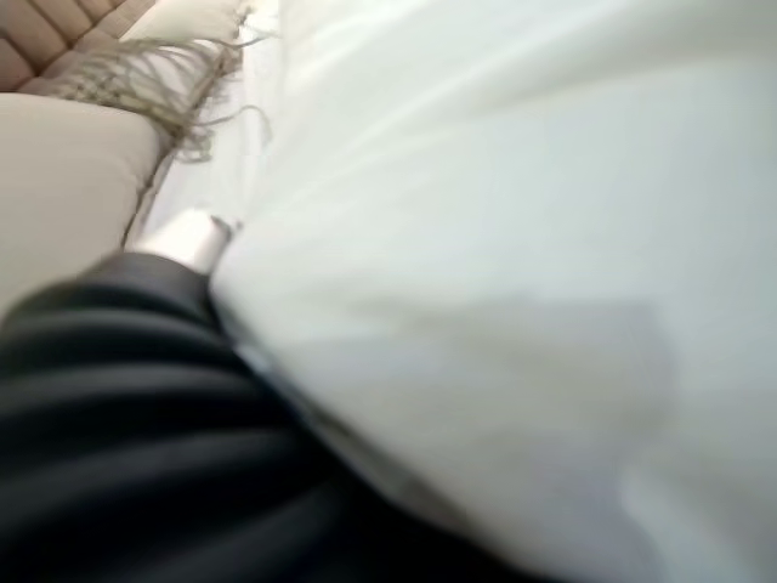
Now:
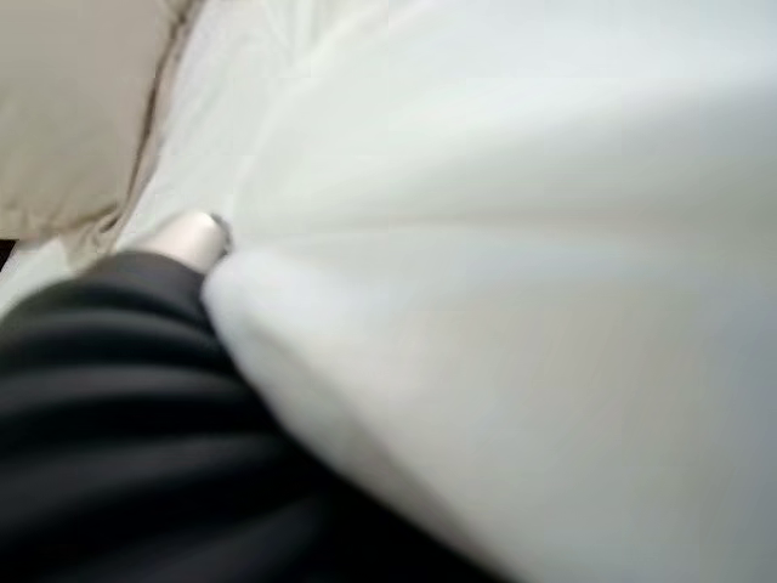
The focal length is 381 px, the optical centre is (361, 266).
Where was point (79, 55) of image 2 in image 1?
[55, 231]
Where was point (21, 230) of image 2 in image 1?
out of view
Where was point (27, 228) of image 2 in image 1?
out of view
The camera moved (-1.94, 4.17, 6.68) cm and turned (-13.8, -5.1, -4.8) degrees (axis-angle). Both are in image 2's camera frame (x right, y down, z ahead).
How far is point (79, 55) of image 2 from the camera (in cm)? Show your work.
Same point in image 1: (55, 231)
Lens distortion: too large to triangulate
Depth ~ 48.2 cm
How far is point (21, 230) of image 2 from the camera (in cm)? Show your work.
Same point in image 1: out of view, so can't triangulate
Depth ~ 47.5 cm
